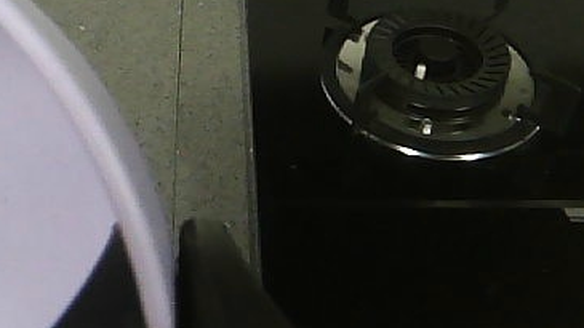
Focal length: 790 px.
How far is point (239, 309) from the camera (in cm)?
8.9
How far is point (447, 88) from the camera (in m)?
0.58
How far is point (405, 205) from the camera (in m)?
0.54
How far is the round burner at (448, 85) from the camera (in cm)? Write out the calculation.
Real size ≈ 15.2 cm
Edge pixels: (324, 85), (533, 85)
Apparent size = 533 - 324 = 209 px
Distance from the camera = focal length · real size / apparent size = 790 · 15.2 / 209 = 57.5 cm
